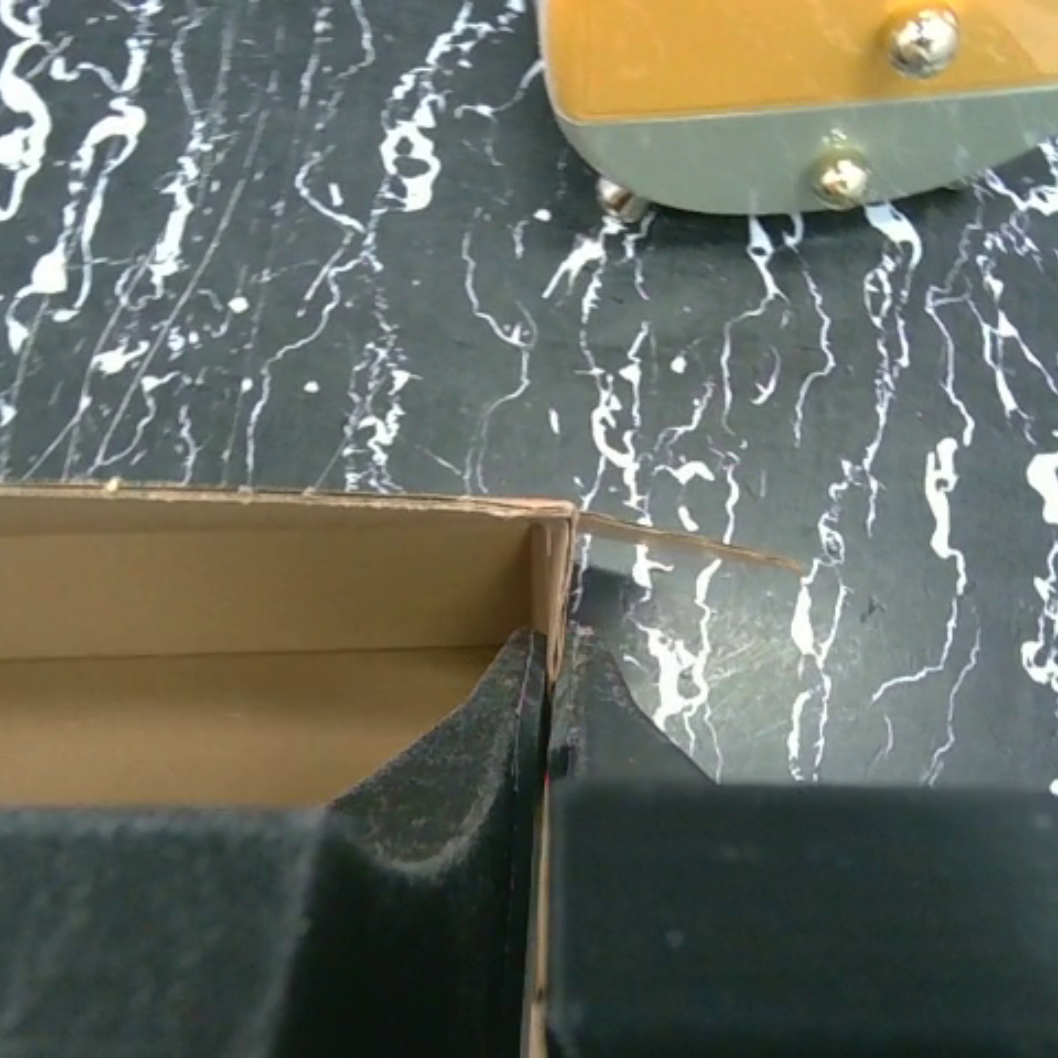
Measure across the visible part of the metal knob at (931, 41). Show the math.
True size ≈ 2.1 cm
Endpoints: (889, 41), (959, 41)
Size in the image = 959 - 889 = 70 px
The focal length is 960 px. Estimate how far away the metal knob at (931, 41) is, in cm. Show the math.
Distance = focal length · true size / size in the image = 960 · 2.1 / 70 = 28.8 cm
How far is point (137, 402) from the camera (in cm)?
39.2
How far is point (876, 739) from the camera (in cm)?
38.8
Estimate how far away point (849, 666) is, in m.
0.393
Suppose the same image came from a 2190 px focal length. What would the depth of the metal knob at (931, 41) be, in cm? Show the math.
Distance = focal length · true size / size in the image = 2190 · 2.1 / 70 = 65.7 cm
